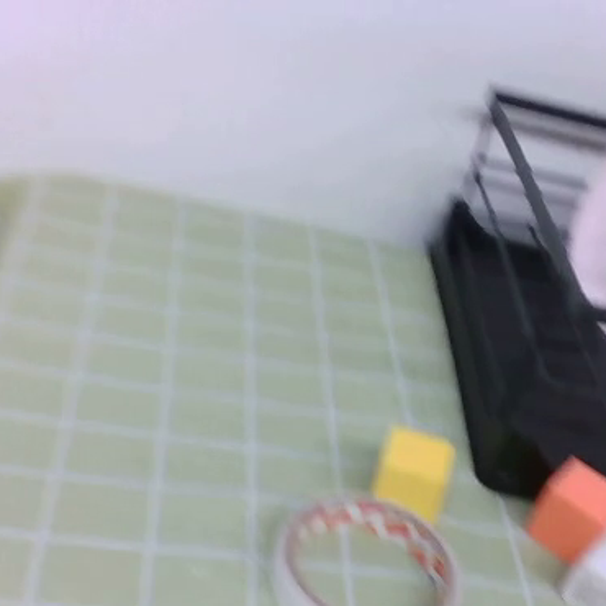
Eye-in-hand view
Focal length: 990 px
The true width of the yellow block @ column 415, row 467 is 1.4 inches.
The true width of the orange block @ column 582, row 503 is 1.5 inches.
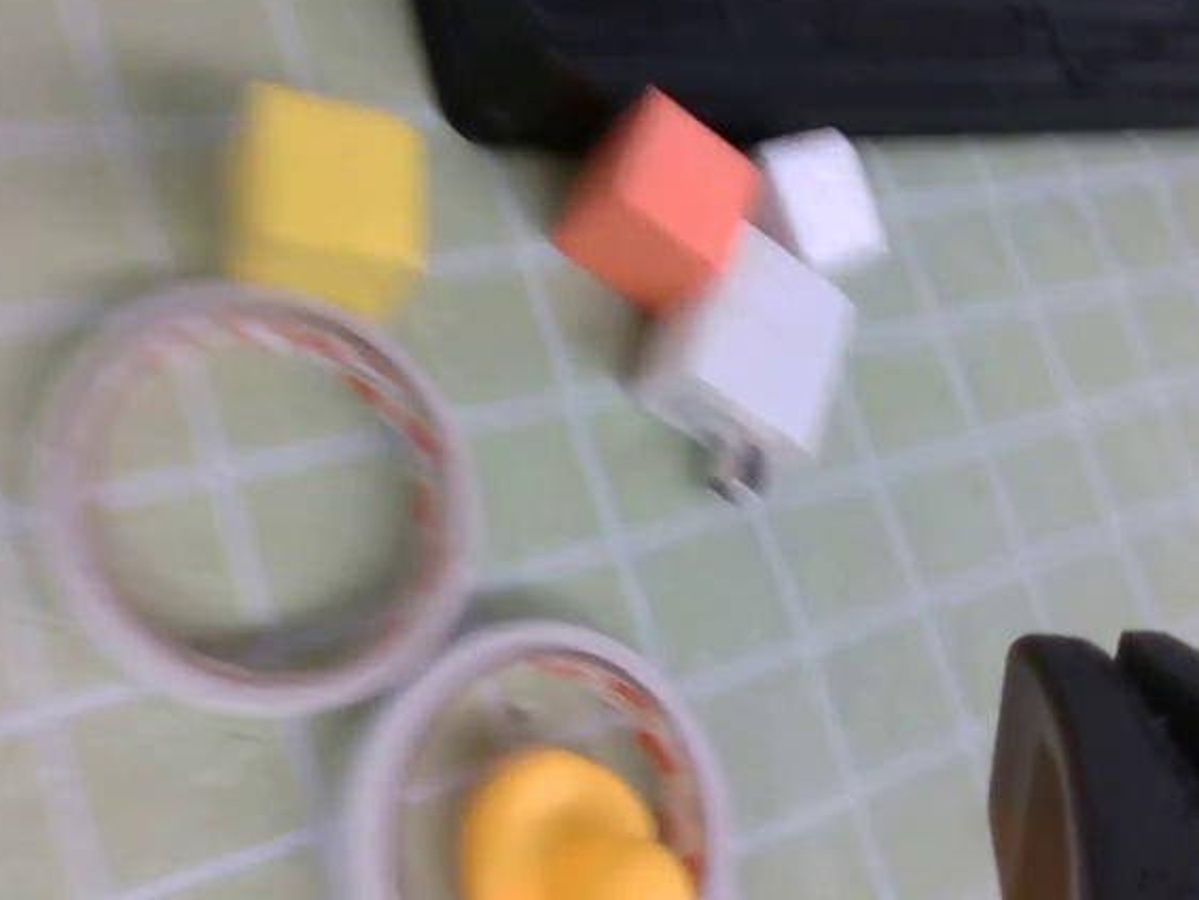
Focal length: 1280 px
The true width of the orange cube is 1.9 inches.
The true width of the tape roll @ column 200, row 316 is 3.8 inches.
